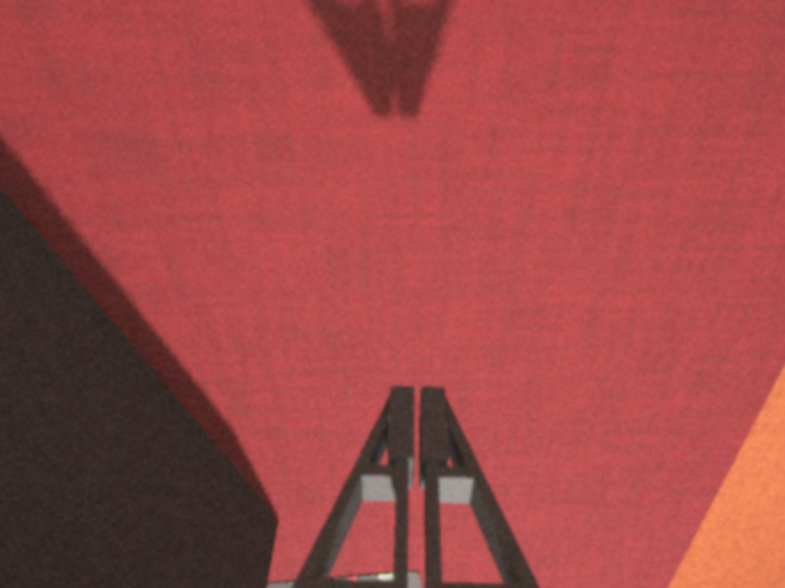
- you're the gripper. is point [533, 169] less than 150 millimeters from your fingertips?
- yes
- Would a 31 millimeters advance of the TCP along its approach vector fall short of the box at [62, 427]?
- no
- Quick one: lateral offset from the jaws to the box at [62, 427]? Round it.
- 4 inches left
